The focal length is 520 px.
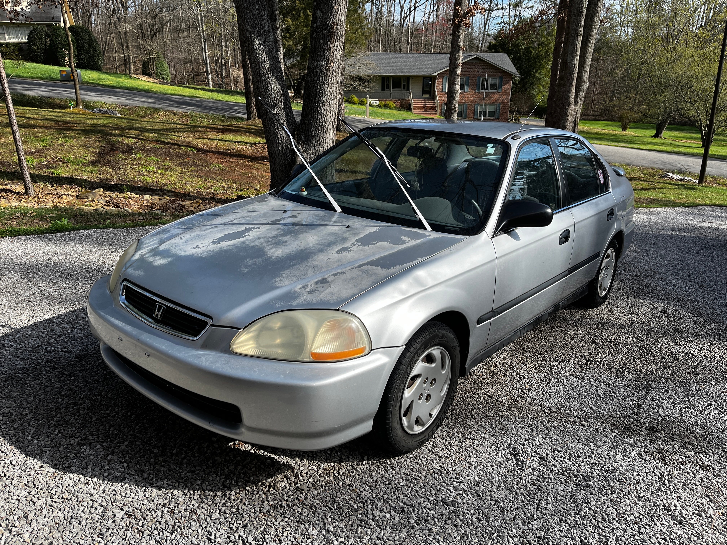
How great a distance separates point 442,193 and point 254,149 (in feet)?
43.3

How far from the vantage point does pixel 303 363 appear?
222cm

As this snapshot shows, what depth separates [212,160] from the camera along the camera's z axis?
13.5m

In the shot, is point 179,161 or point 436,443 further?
point 179,161

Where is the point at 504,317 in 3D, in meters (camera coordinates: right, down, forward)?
(0.88, 0.28, 3.24)

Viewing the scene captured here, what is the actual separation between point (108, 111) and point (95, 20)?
4648 centimetres

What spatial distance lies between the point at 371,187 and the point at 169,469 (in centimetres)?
212

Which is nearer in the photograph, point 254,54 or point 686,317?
point 686,317

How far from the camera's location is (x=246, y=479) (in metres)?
2.54

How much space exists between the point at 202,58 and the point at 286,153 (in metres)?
55.4

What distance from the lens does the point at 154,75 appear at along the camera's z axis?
43.0 metres

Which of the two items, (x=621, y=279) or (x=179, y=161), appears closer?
(x=621, y=279)

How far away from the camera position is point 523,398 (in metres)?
3.41

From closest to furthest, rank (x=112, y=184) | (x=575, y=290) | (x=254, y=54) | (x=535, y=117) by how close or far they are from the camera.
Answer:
(x=575, y=290)
(x=254, y=54)
(x=112, y=184)
(x=535, y=117)

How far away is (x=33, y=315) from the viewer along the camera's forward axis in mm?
4121

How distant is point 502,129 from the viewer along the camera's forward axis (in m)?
3.75

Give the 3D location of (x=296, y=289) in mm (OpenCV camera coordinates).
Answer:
(-310, 80, 2414)

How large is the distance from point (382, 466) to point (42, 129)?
14.4 meters

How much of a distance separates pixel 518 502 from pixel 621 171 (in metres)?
3.97

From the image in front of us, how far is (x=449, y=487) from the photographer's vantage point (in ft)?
8.41

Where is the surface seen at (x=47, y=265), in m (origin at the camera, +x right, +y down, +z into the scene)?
(-3.27, -0.07, 5.38)

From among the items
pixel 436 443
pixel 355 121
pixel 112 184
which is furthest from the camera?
pixel 355 121

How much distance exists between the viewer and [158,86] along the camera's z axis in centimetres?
3209
